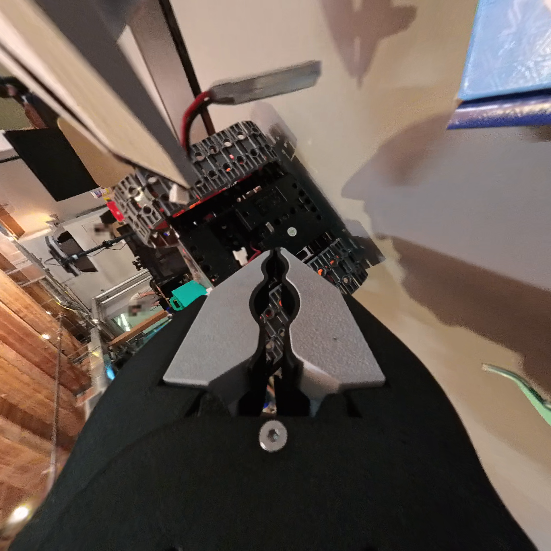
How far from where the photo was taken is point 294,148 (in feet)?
0.618

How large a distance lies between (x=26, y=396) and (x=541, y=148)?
216.97 inches

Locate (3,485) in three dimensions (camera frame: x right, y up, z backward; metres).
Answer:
(-3.079, -2.375, -2.615)

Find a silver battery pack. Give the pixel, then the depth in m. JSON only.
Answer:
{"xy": [265, 82], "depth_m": 0.083}

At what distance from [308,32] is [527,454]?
1.097ft

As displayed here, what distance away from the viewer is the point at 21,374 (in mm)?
3411

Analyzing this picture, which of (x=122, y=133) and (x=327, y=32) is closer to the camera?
(x=122, y=133)

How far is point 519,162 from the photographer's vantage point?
10.1 cm

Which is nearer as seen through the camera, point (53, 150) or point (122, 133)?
point (122, 133)

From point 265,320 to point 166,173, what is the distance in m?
0.100

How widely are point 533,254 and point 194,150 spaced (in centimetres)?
20.3

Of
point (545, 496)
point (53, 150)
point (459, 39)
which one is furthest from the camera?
point (53, 150)

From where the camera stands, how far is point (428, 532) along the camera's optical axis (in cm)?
3.8

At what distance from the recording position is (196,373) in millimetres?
66

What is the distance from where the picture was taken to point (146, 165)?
0.251 ft

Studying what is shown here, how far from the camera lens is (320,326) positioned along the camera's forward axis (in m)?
0.081

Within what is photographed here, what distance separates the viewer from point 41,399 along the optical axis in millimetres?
3649

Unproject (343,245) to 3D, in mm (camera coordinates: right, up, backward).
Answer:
(52, 23, -179)
